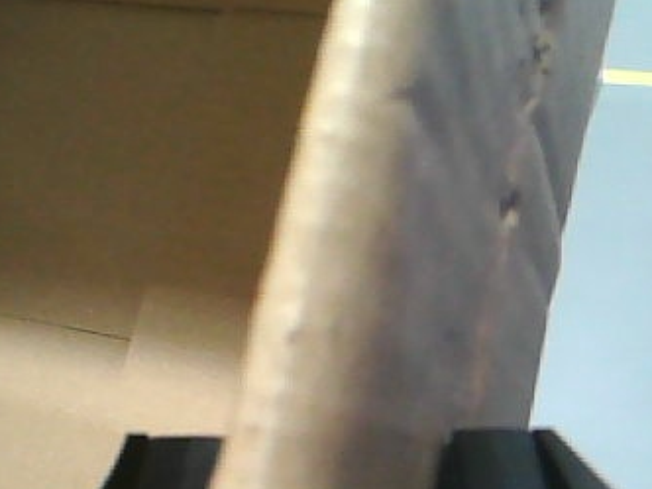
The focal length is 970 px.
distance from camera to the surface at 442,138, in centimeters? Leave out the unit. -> 9.3
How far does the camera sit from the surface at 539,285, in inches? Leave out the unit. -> 6.3
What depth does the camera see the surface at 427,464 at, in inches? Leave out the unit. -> 3.8
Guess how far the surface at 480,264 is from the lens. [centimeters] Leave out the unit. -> 11.6
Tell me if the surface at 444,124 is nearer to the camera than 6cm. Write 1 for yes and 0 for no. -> 0
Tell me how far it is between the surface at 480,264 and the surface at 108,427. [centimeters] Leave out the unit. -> 22.8
